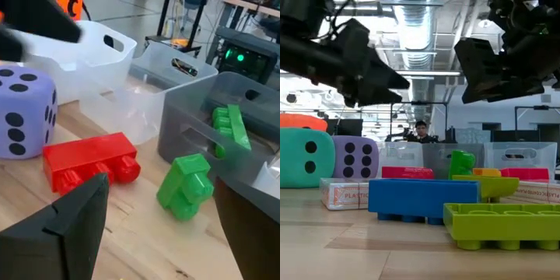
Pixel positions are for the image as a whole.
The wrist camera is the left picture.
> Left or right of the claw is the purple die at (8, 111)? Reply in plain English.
Relative to my fingers, the purple die at (8, 111) is on my left.
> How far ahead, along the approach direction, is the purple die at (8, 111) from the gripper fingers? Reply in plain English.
The axial distance from the jaws to the purple die at (8, 111) is 14.0 cm.
